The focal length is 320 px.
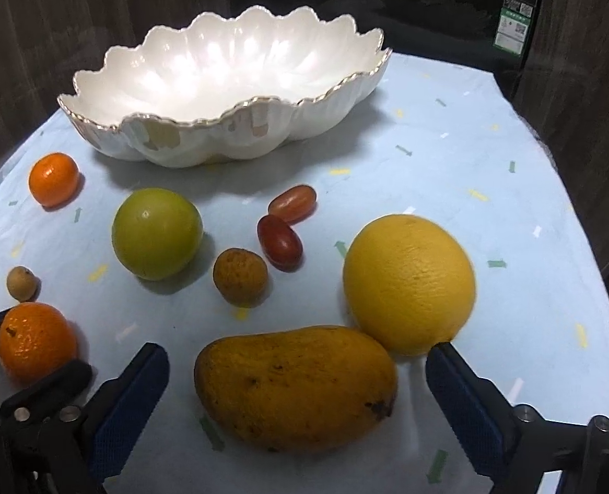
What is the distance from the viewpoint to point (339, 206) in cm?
19.4

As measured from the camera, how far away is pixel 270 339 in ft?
0.378

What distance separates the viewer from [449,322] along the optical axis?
0.107m

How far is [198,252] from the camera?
174 mm

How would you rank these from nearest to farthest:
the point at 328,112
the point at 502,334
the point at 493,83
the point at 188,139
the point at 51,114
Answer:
1. the point at 502,334
2. the point at 188,139
3. the point at 328,112
4. the point at 493,83
5. the point at 51,114

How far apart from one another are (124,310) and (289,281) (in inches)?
3.55

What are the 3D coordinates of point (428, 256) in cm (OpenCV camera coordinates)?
(4.4, 0.3, 10.8)

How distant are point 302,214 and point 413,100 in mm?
196

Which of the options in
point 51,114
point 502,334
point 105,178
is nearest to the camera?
point 502,334

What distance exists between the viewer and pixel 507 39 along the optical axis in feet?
1.040

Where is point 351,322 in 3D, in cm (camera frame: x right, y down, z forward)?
(2.2, 3.5, 14.7)

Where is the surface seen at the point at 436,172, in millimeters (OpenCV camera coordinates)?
(95, -53, 213)

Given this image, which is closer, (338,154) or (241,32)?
(338,154)

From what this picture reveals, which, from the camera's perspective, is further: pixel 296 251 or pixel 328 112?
pixel 328 112

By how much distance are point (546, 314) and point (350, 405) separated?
129 mm

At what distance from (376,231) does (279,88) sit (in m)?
0.227

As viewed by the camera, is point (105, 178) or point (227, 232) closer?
point (227, 232)

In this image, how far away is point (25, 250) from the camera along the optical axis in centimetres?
17.3

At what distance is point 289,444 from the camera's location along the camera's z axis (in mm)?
92

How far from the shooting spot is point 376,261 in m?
0.116

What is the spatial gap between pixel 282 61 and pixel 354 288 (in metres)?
0.293

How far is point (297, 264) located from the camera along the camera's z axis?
16.8 centimetres

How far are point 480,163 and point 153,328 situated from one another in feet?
0.820
